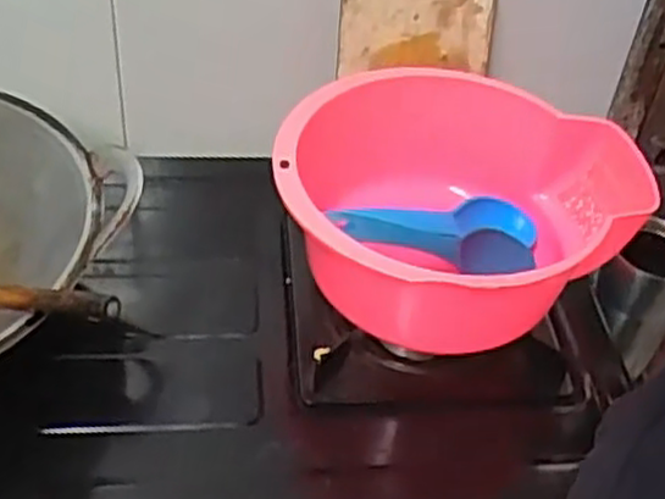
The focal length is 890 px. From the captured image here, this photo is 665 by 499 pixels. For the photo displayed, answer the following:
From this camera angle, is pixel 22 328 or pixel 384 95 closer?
pixel 22 328

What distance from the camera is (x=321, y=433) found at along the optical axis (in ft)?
2.071

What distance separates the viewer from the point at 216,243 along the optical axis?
745 mm

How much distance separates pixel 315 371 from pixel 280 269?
126 millimetres

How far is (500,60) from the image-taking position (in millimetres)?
1144

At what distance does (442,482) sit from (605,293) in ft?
0.883

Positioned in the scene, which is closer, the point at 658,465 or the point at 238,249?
the point at 658,465

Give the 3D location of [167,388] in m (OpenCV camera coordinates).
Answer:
(-0.118, 0.100, 0.642)

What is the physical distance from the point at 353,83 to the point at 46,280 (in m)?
0.271

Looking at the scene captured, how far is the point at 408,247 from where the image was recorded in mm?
611

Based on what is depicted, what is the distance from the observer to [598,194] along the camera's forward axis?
0.696 m

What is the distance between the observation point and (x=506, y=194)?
744 millimetres

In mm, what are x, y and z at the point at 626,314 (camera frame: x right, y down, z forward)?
(265, 58, 802)

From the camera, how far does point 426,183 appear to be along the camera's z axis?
0.762 metres

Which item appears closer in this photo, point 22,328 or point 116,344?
point 22,328

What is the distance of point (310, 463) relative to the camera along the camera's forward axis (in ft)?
2.012

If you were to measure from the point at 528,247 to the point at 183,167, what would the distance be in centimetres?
32.9

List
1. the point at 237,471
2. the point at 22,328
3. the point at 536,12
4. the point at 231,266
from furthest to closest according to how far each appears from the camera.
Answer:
the point at 536,12 > the point at 231,266 > the point at 237,471 > the point at 22,328

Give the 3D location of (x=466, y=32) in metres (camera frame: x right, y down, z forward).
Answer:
(0.129, -0.209, 0.857)

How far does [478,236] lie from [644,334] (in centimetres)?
24.2

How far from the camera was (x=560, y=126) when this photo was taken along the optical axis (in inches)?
27.78

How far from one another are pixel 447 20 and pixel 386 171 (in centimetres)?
19.1

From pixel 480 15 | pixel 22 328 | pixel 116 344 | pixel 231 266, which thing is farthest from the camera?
pixel 480 15
